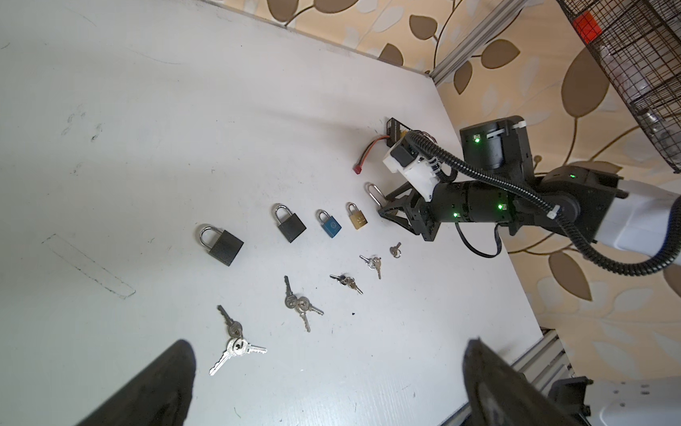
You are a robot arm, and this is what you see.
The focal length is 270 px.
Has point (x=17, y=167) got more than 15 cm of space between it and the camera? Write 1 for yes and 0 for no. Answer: 1
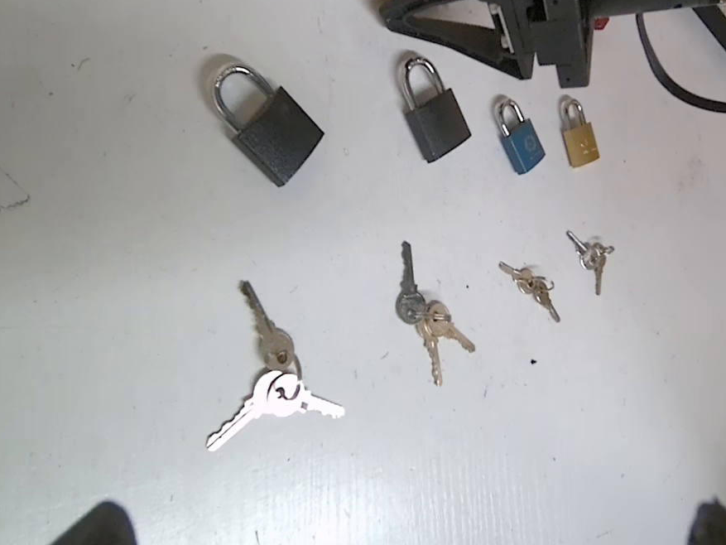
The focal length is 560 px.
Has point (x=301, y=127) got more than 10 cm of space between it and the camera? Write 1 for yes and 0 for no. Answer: 1
